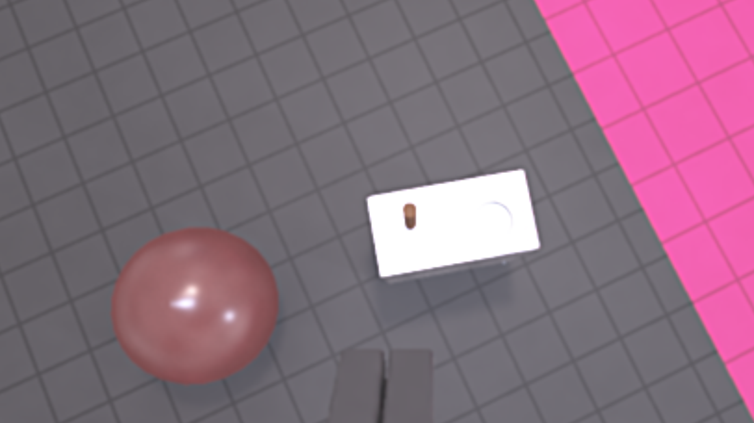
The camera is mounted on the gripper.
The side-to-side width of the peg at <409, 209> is 0.005 m.
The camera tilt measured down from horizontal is 80 deg.
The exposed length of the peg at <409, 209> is 0.035 m.
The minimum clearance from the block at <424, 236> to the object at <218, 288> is 0.047 m.
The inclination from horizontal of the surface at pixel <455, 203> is 0 deg.
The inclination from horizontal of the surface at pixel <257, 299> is 63 deg.
